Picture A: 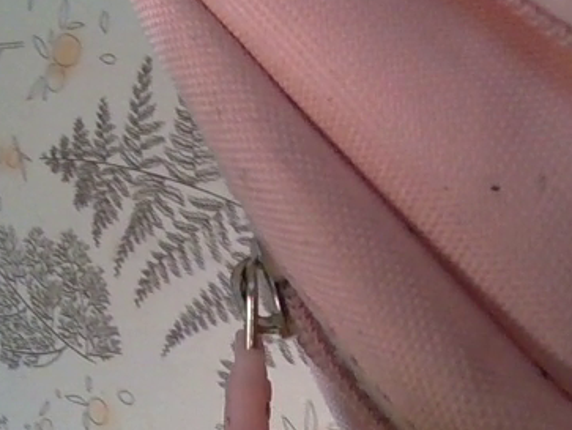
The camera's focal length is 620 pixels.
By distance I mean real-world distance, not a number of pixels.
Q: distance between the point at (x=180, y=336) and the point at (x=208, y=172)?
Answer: about 50 millimetres
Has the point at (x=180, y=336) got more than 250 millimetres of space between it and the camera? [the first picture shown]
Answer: no
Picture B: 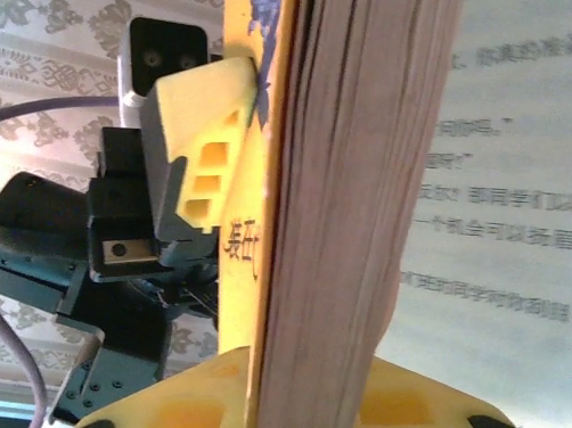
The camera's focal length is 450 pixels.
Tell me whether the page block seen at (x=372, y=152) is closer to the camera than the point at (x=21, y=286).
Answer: yes
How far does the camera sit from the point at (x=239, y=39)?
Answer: about 160 millimetres
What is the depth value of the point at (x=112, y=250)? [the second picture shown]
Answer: about 184 millimetres
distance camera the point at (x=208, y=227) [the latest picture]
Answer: about 169 millimetres
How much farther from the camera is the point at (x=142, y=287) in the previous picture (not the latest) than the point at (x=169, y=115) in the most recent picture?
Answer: 43 millimetres
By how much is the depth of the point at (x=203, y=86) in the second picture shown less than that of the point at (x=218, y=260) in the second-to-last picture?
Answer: 32 millimetres
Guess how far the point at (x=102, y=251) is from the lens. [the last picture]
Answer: about 182 millimetres
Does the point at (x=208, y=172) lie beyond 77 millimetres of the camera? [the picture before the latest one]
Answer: yes
